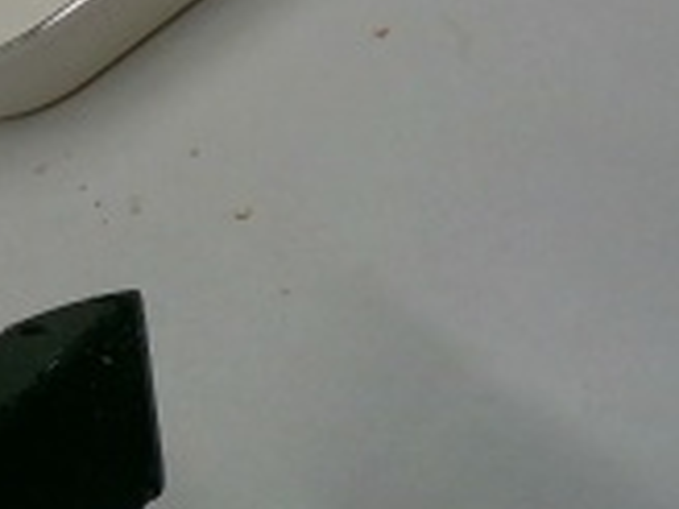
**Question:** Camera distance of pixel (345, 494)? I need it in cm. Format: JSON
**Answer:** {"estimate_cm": 12}

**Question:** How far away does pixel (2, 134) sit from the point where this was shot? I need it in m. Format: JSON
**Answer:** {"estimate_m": 0.18}

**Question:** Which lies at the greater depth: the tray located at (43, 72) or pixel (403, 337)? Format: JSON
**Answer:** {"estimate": "tray located at (43, 72)"}

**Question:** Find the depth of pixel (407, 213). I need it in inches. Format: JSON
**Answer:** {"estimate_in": 6}

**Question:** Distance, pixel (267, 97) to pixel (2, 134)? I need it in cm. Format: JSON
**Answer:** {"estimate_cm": 5}

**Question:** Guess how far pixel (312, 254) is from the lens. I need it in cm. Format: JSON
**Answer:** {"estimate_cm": 14}

